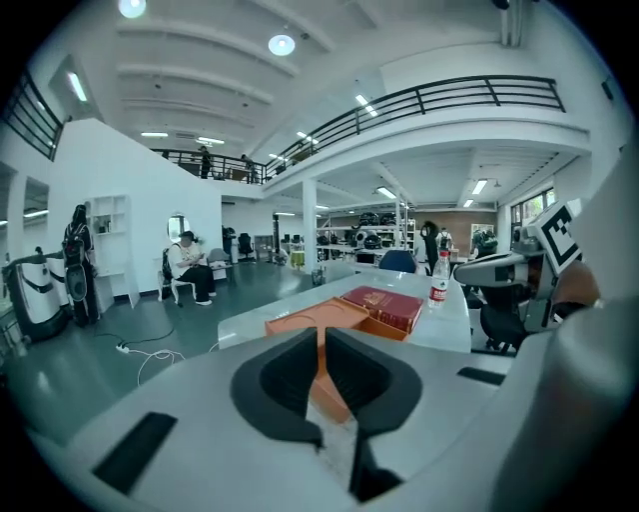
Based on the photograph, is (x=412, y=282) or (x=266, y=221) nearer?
(x=412, y=282)

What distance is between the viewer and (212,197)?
8.670 ft

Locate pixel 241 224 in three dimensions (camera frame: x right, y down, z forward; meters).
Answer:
(-2.736, -1.037, 4.802)

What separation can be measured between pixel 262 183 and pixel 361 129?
12.225 feet

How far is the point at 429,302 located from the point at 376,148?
264.3 cm

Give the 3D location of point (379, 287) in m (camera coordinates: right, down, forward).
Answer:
(0.324, 0.180, 0.782)

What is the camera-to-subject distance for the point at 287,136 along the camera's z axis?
14.260ft

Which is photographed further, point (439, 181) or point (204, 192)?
point (439, 181)

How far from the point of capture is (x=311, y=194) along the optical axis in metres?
3.460

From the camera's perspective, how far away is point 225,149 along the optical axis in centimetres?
433.8

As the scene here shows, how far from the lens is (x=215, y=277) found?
282.8cm

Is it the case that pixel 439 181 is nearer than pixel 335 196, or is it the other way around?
pixel 439 181

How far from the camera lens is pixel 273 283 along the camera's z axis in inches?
121.02

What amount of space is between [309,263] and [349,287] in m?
2.965

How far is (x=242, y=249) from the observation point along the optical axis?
4944mm

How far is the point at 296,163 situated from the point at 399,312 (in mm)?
4585

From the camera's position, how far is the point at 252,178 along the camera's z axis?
4616mm

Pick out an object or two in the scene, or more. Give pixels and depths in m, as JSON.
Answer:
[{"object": "orange box", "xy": [349, 319], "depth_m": 0.376}]
